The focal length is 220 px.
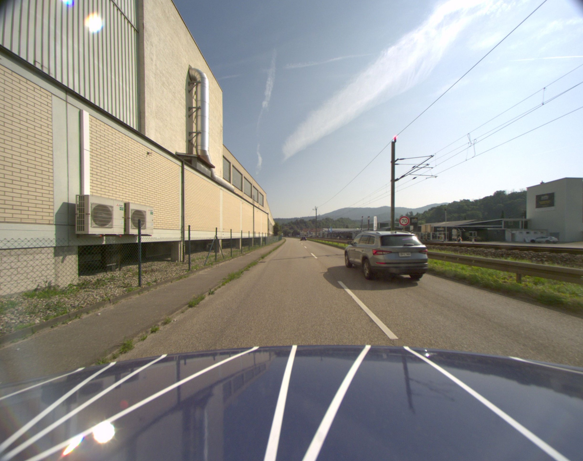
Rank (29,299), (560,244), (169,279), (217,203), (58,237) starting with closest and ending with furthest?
(29,299) → (58,237) → (169,279) → (217,203) → (560,244)

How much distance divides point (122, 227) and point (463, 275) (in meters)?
9.04

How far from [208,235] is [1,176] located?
9.18 meters

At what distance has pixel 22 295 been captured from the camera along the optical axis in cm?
457

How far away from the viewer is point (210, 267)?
1046 centimetres

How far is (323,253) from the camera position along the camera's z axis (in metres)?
21.4

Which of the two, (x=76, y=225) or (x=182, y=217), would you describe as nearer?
(x=76, y=225)

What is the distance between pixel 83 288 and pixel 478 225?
83267 millimetres

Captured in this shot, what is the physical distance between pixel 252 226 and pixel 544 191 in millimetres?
72708

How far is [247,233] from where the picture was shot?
22629mm

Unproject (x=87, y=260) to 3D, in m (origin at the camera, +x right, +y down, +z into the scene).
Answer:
(-7.59, 1.13, 8.19)

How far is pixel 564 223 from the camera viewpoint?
48.7m

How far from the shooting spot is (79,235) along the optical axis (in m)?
5.33

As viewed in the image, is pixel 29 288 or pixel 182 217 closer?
pixel 29 288

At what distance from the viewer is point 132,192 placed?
7.50 m

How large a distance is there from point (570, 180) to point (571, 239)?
13.4m

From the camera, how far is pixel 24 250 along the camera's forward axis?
4.59 meters

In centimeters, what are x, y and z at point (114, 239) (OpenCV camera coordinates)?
(-493, 26, 612)

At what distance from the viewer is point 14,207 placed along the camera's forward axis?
4.44 m

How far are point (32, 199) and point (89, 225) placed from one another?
3.33 feet

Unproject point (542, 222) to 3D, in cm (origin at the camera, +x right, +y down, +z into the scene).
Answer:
(6229, -184, 5291)

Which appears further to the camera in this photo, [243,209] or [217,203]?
[243,209]

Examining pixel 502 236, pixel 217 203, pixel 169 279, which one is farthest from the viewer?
pixel 502 236
